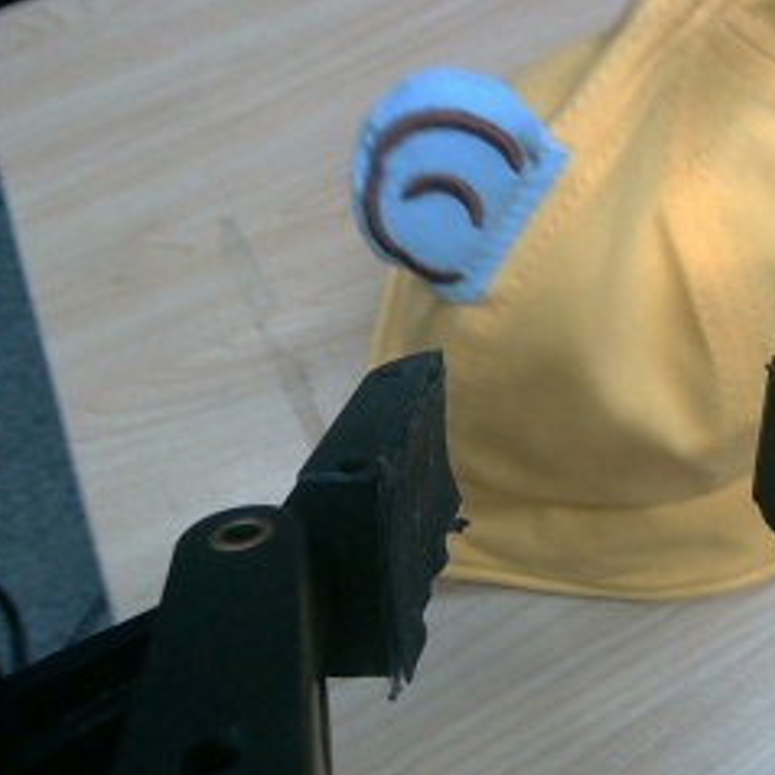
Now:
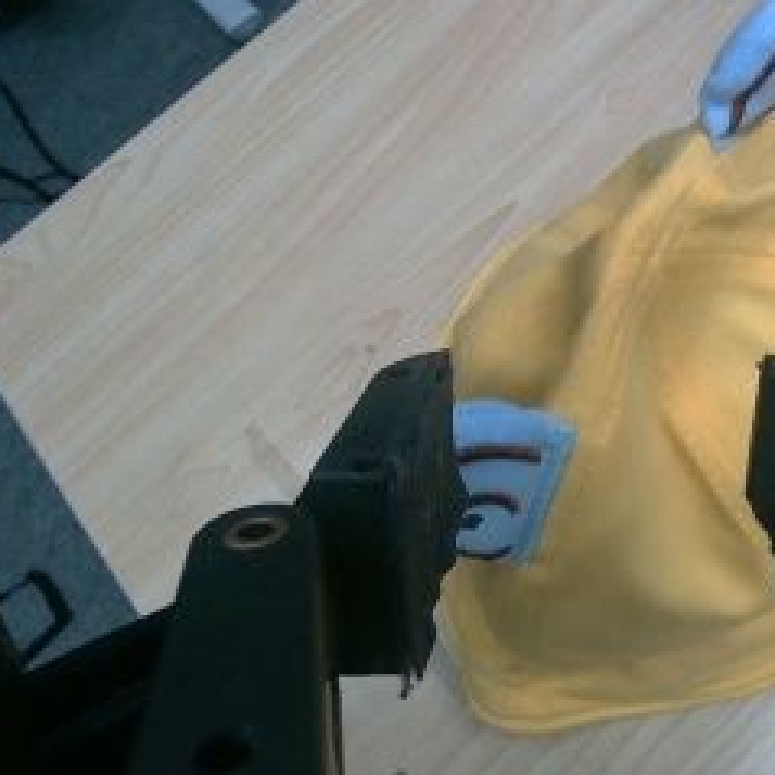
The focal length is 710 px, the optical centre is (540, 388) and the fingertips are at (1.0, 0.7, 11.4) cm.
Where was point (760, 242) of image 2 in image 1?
out of view
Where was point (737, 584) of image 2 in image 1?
[689, 420]
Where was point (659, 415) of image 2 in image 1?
[655, 207]
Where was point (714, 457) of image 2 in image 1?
[701, 263]
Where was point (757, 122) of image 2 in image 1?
out of view
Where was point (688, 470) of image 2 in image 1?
[671, 269]
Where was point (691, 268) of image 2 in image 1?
[732, 59]
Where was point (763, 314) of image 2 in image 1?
out of view
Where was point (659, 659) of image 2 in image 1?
[576, 517]
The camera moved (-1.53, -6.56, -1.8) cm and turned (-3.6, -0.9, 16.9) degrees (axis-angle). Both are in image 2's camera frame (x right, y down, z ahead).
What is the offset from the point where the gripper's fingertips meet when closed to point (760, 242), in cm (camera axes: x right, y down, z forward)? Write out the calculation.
Same point in image 1: out of view, so can't triangulate
Estimated depth ≈ 17.7 cm
Right of the camera = (x - centre x) · depth / focal length = (760 - 540) · 17.7 / 710 = 5.5 cm
Down from the camera = (y - centre y) · depth / focal length = (242 - 388) · 17.7 / 710 = -3.6 cm
From the fingertips = (right, down, depth) - fingertips = (5.5, -3.6, 17.7) - (1.0, 0.7, 11.4) = (4.5, -4.3, 6.3) cm
Between the fingers? no
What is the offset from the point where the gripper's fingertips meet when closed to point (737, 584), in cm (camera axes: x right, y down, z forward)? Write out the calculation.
Same point in image 1: (689, 420)
Lens distortion: small
Without the rotation = (689, 420) rotated by (3.6, 0.9, -16.9) degrees = (697, 330)
Parallax in y = 330 - 584 = -254 px
Pixels from centre = 330 - 388 = -58 px
Depth = (focal length · move down - pixels from centre · move ahead) / parallax = (710 · (-6.56) - (-58) · (-1.8)) / (-254) = (-4657.6 - 104.4) / (-254) = -4762 / (-254) = 18.7 cm
Right of the camera = (x - centre x) · depth / focal length = (737 - 540) · 18.7 / 710 = 5.2 cm
Down from the camera = (y - centre y) · depth / focal length = (584 - 388) · 18.7 / 710 = 5.2 cm
From the fingertips = (right, down, depth) - fingertips = (5.2, 5.2, 18.7) - (1.0, 0.7, 11.4) = (4.2, 4.5, 7.3) cm
Between the fingers? no
